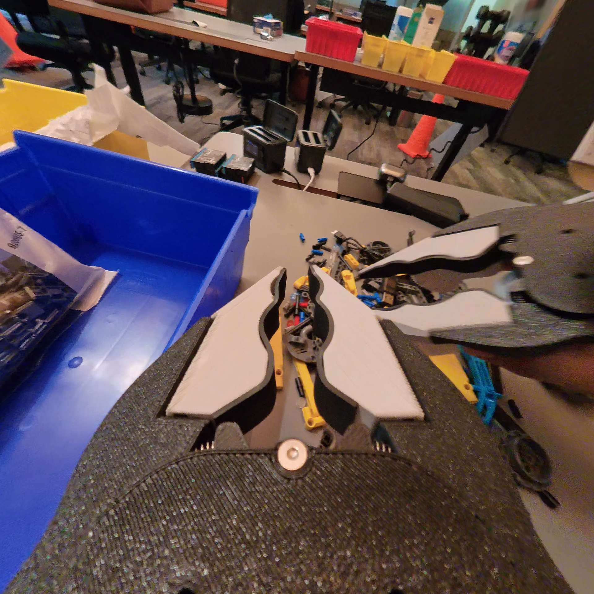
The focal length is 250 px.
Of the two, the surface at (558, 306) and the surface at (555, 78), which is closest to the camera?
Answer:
The surface at (558, 306)
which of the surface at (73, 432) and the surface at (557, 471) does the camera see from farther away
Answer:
The surface at (557, 471)
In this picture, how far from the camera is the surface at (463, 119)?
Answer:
138.9 centimeters
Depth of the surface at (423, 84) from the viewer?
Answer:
123.8 centimeters
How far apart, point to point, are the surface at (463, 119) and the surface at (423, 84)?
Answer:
34.4 centimeters
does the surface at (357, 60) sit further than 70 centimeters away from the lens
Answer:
Yes
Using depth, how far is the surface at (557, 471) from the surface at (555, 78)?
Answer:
39.3 centimeters
